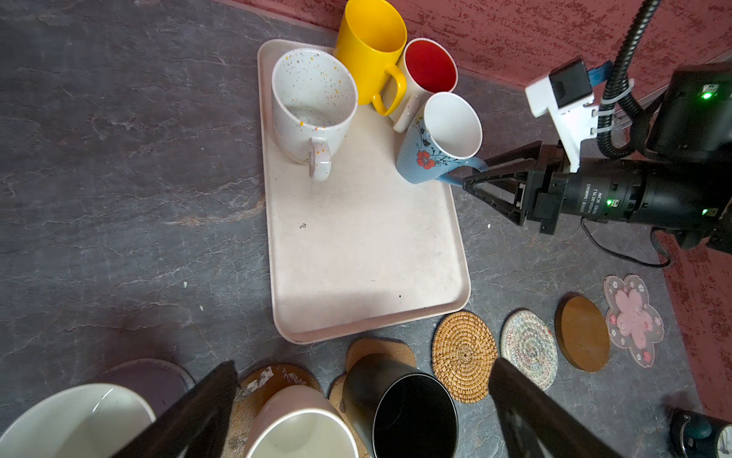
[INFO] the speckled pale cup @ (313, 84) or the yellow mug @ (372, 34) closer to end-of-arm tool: the speckled pale cup
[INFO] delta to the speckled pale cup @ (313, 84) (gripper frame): left 5.6 cm, up 9.1 cm, forward 29.5 cm
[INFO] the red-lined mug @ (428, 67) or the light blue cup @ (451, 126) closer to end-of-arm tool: the light blue cup
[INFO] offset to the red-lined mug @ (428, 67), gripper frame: right 10.2 cm, up 11.4 cm, forward 37.7 cm
